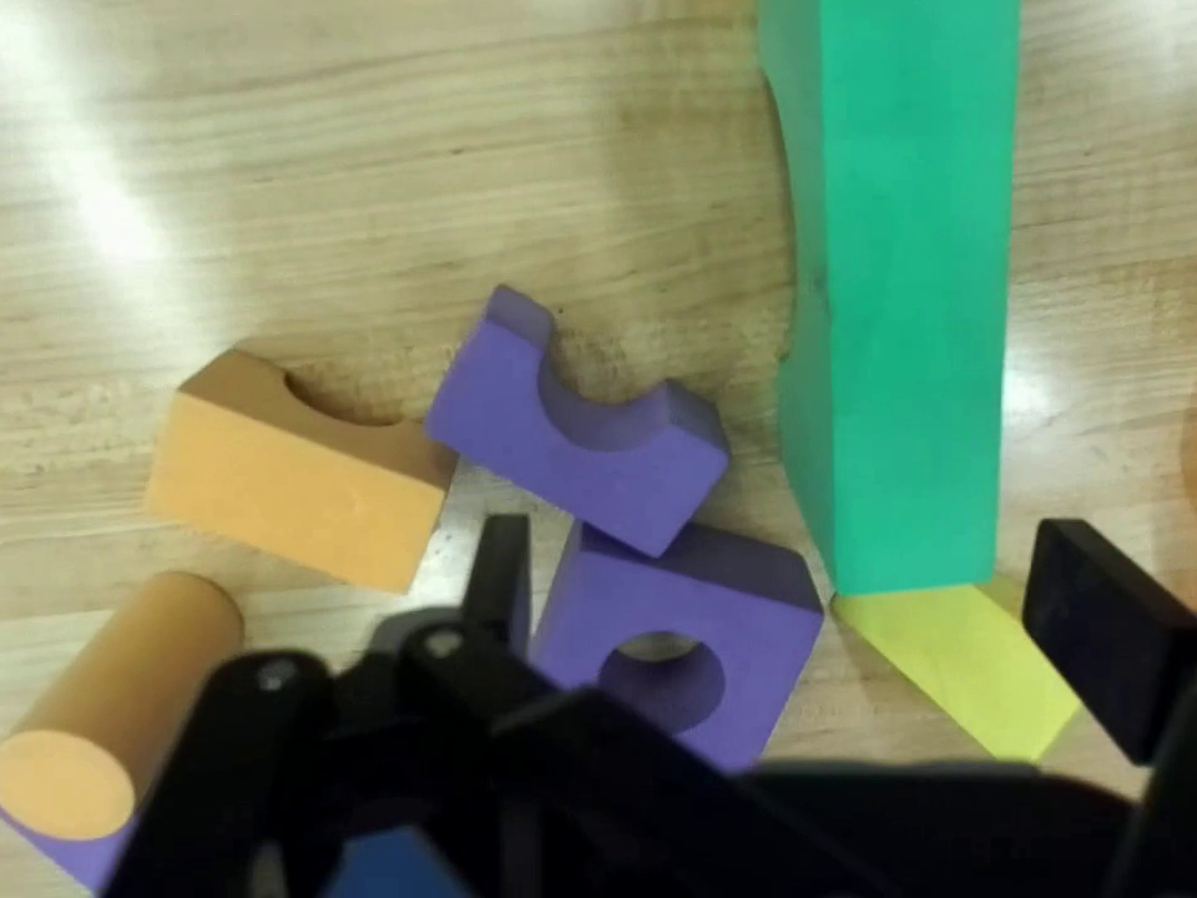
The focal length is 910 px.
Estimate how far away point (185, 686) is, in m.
0.27
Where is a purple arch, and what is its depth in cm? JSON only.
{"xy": [587, 437], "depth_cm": 25.2}
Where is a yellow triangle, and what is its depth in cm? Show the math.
Location: (969, 674)
Opposite edges: (924, 693), (1001, 605)
Size in pixels = √((1001 − 924)² + (693 − 605)²) = 117 px
True size ≈ 3.7 cm
Distance from the camera = focal length × true size / size in pixels = 910 × 3.7 / 117 = 28.8 cm
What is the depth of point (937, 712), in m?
0.33
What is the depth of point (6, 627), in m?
0.31
